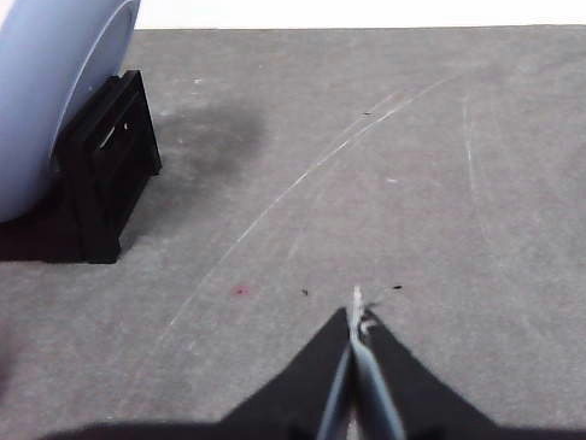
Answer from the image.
(1) The plate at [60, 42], left or right of the fingertips, and how much?
Solution: Around 13.6 centimeters to the left.
(2) Is the gripper going to be short of the plate even after moving 6 centimeters in the direction it points?
Solution: Yep
